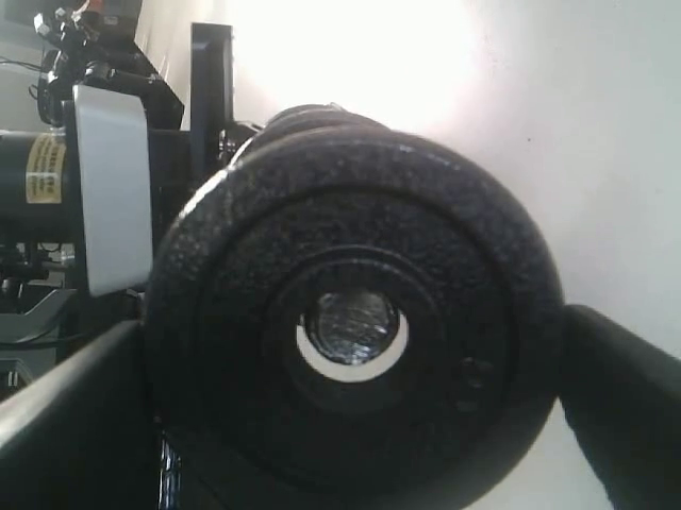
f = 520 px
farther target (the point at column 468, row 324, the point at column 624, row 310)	the point at column 624, row 310
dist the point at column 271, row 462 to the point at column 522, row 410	5 centimeters
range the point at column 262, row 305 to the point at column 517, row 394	5 centimeters
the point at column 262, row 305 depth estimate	9 centimeters
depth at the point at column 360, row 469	10 centimeters
